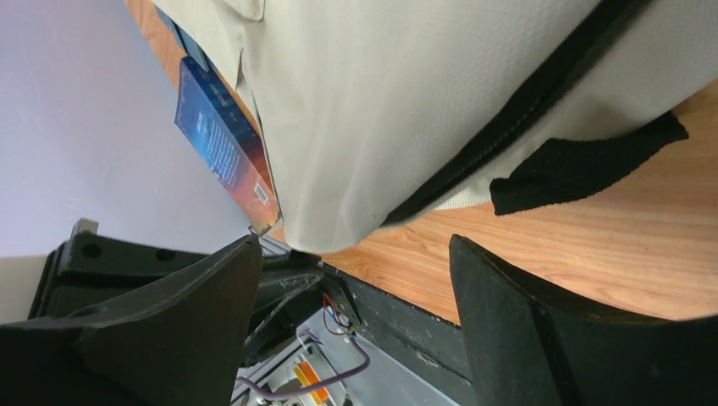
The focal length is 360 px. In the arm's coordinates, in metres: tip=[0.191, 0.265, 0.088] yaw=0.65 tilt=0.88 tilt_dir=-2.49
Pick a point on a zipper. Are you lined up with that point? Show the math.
Zipper: pixel (497, 135)
Going straight down, the gripper lands at: (465, 159)
Gap right in the picture: about 0.028 m
Gap up in the picture: about 0.054 m
Picture right, in the arm's axes = (cos(yaw), sin(yaw)) = (cos(0.65), sin(0.65)) = (0.796, 0.605)
Picture up, in the arm's axes = (-sin(yaw), cos(yaw)) = (-0.605, 0.796)
Move = gap right * picture right + gap up * picture up = 0.028 * (0.796, 0.605) + 0.054 * (-0.605, 0.796) = (-0.010, 0.060) m
New position = tip + move = (0.191, 0.265) + (-0.010, 0.060) = (0.181, 0.325) m
Length of the move = sqrt((-0.010)^2 + 0.060^2) = 0.061 m
Lined up (within 0.02 m)? 0.061 >= 0.02, so no
